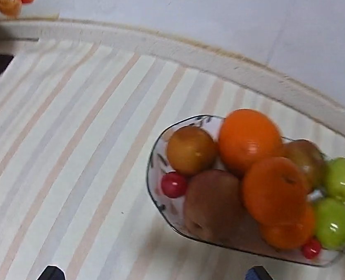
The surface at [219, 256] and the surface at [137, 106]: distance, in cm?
approx. 22.2 centimeters
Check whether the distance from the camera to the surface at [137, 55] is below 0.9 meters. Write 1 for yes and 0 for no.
1
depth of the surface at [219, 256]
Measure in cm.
approx. 24.7 centimeters
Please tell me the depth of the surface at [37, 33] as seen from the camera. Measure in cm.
approx. 42.8 centimeters
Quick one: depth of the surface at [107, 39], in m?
approx. 0.406 meters
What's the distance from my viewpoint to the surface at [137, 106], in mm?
approx. 349 millimeters
